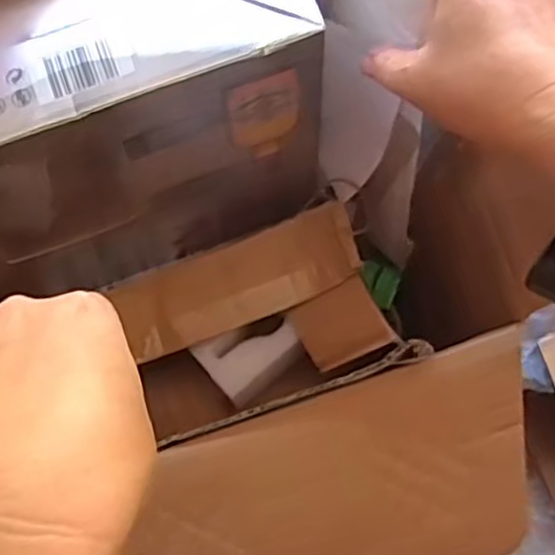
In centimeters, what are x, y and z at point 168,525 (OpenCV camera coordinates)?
(-5.6, 12.7, 37.1)

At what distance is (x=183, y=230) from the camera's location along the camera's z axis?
0.484 meters

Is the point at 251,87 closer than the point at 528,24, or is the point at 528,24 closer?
the point at 528,24

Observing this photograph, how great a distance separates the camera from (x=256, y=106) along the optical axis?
37.2 centimetres

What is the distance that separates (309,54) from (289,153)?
87mm

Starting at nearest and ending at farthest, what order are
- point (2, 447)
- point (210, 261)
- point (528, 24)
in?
point (2, 447) → point (528, 24) → point (210, 261)

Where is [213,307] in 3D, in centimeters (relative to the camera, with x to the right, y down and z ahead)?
(-4.2, 1.9, 47.2)

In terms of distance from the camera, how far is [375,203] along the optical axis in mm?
479

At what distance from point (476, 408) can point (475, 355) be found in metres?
0.028

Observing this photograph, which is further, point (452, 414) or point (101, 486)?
point (452, 414)

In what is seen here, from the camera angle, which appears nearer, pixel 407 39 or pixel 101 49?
pixel 101 49

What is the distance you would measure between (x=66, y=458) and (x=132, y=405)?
0.035 m

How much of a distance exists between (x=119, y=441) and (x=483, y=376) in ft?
0.845

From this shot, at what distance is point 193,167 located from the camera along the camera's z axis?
41.8cm

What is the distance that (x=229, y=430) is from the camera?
1.242ft

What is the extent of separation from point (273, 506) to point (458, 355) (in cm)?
12.7

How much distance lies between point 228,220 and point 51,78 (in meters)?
0.190

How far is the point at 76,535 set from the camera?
167 millimetres

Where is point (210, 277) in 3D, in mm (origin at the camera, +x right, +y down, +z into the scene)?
(-45, 0, 476)

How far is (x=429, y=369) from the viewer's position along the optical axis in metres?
0.400

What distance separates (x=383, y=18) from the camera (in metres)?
0.392

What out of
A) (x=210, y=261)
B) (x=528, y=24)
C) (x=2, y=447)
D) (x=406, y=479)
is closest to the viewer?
(x=2, y=447)

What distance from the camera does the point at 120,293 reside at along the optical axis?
476 millimetres
